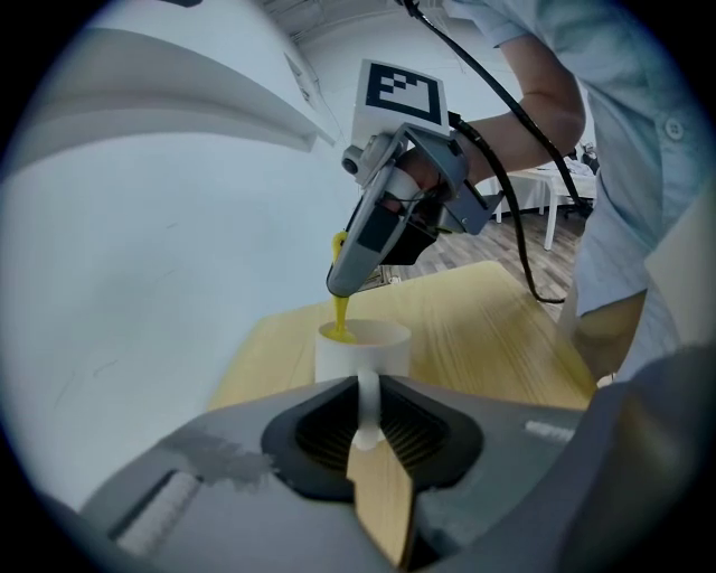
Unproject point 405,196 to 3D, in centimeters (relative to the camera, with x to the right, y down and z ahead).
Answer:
(3.2, -6.4, 10.5)

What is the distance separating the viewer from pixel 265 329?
392 mm

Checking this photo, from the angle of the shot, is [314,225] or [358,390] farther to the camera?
[314,225]

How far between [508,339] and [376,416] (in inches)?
7.41

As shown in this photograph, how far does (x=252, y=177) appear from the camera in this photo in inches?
20.09

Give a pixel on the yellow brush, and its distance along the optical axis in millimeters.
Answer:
(339, 328), 148 millimeters

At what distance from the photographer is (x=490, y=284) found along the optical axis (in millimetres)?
243

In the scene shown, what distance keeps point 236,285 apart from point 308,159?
1.16 m

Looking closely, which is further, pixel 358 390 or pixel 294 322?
pixel 294 322

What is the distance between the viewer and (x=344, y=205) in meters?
1.65

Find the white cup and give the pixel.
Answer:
[360, 353]

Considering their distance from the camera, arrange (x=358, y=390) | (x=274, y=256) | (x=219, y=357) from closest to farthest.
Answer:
(x=358, y=390)
(x=219, y=357)
(x=274, y=256)

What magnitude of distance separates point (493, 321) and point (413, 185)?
206 mm

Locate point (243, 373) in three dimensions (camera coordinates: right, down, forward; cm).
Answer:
(-23.7, 17.2, 28.8)

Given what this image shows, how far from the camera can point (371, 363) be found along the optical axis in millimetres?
103

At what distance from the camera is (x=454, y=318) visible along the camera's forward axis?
0.740 feet

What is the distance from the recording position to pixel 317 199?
1.08m

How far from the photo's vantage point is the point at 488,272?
0.27 metres

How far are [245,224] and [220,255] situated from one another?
0.511 ft
